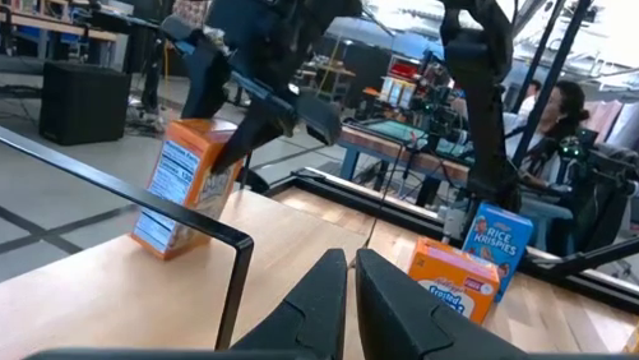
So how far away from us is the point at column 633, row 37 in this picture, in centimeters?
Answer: Looks like 404.7cm.
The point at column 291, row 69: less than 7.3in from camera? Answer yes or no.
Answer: no
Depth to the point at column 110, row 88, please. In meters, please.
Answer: Roughly 3.413m from the viewpoint.
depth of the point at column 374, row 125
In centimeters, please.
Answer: Close to 208.3cm.
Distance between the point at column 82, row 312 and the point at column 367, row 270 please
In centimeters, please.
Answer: About 26.8cm, straight-line.
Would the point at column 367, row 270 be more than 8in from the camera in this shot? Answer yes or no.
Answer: no
